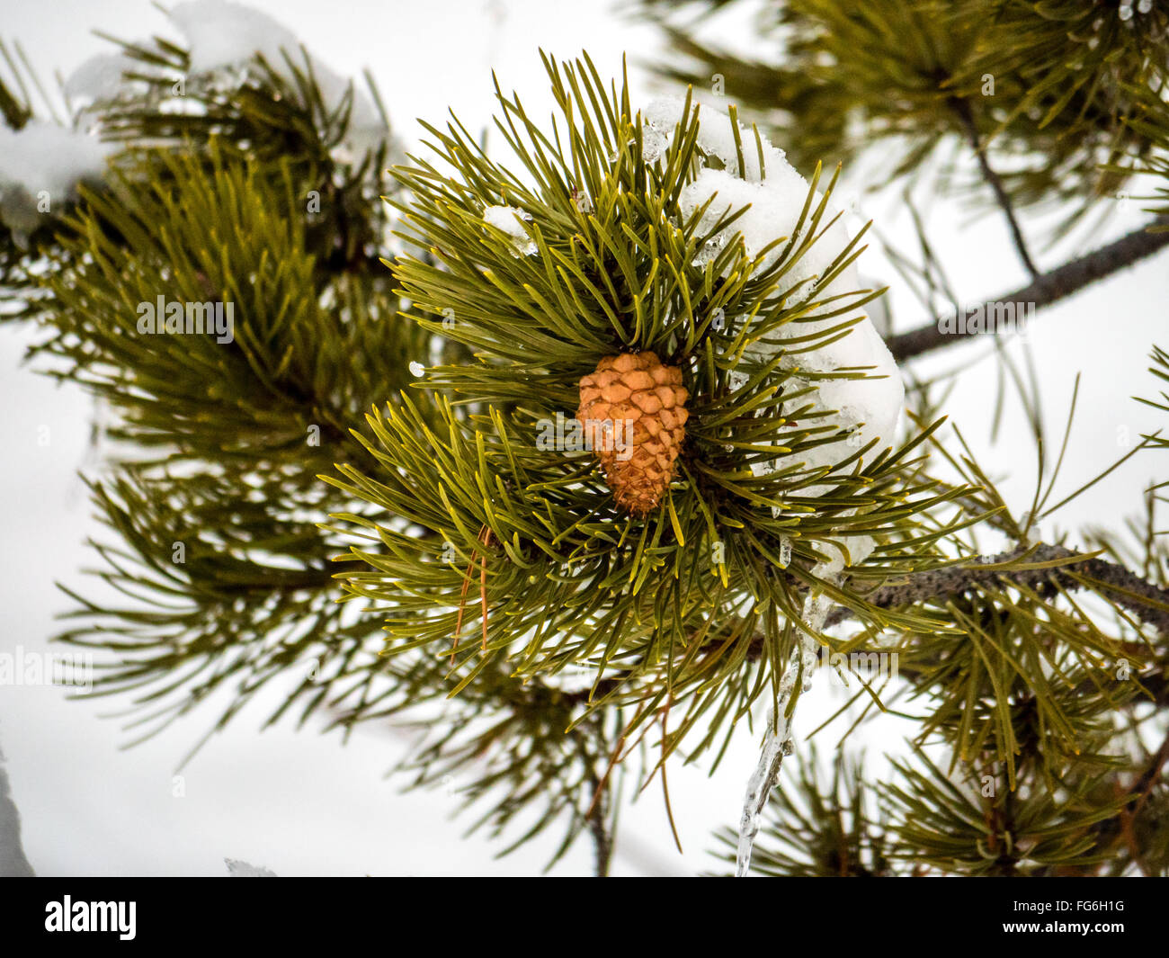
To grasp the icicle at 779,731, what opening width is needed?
about 0.7 cm

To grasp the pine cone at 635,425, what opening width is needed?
about 2.6 cm

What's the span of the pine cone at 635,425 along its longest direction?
about 4.2 cm

